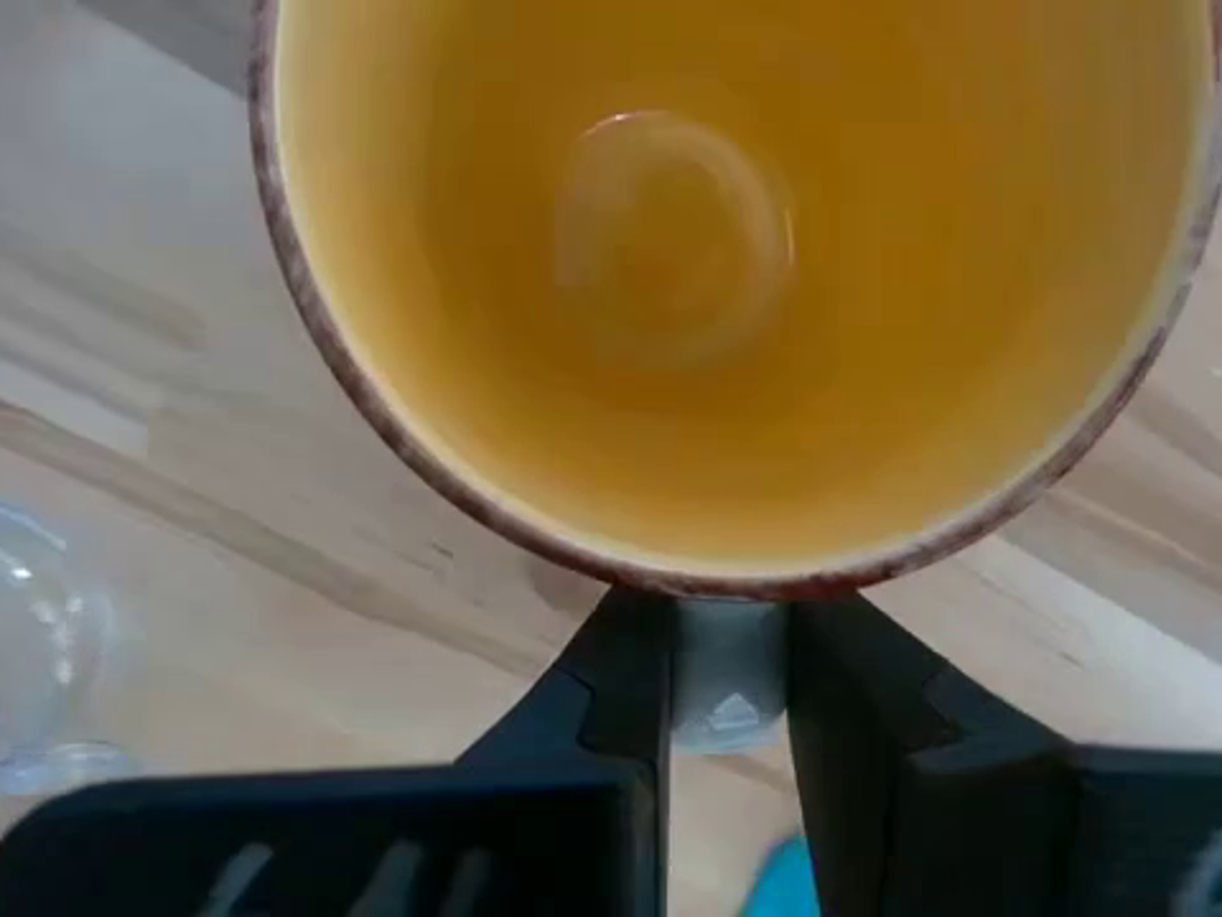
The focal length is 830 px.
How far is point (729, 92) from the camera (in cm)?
14.4
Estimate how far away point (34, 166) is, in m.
0.179
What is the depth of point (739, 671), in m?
0.094
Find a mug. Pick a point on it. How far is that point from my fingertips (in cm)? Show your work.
Where the fingertips would meet: at (730, 599), depth ≈ 10.9 cm
Mug: at (742, 255), depth ≈ 16.4 cm
Forward = object depth - fingertip depth = 16.4 - 10.9 = 5.5 cm
Right of the fingertips ≈ 0.8 cm
Down from the fingertips ≈ -5.9 cm
Total distance = √(forward² + right² + down²) = √(5.5² + 0.8² + (-5.9)²) = 8.1 cm
